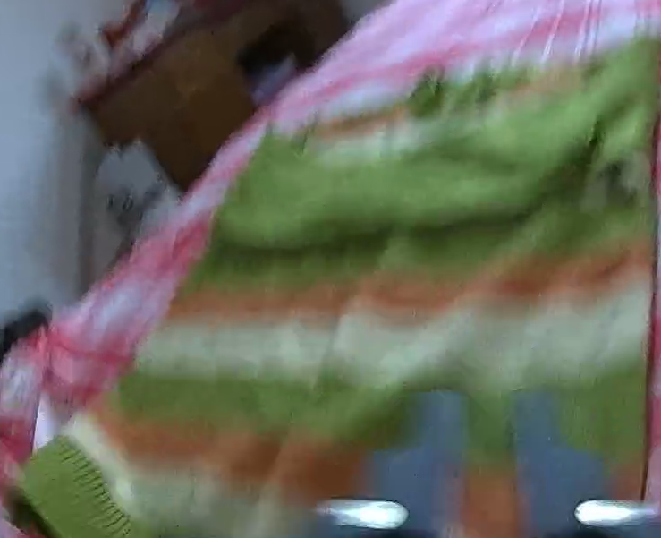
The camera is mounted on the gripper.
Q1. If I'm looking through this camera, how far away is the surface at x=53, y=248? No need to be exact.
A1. Looks like 1.90m.

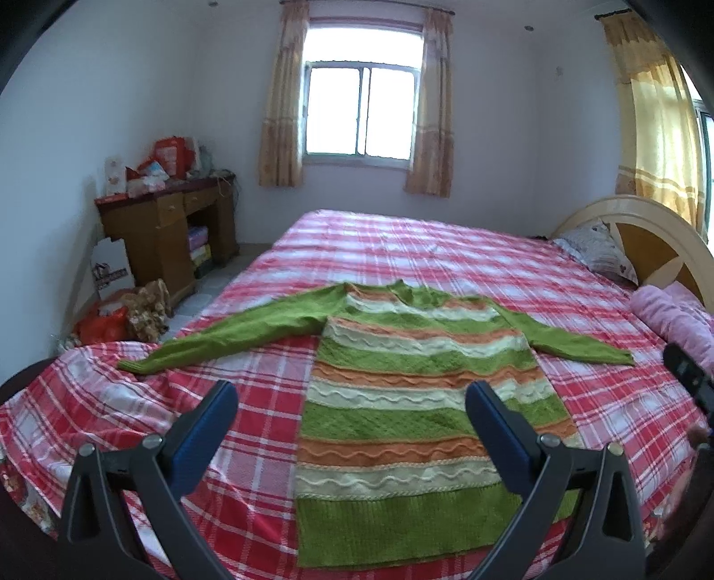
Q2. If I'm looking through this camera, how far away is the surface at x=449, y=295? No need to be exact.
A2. Looks like 0.61m.

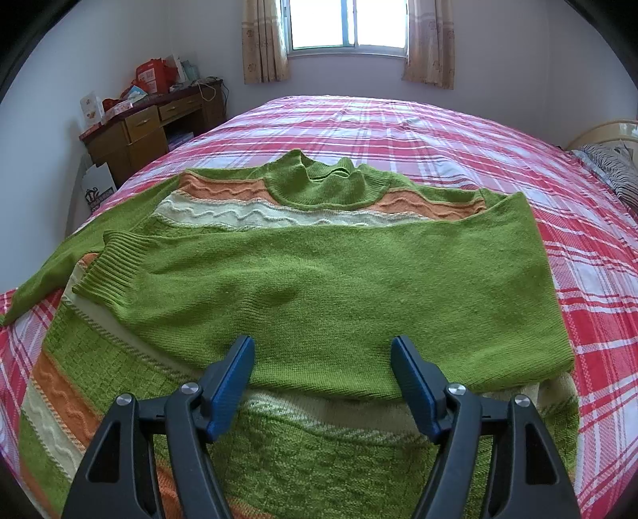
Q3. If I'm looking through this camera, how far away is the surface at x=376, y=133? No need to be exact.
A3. Looks like 0.38m.

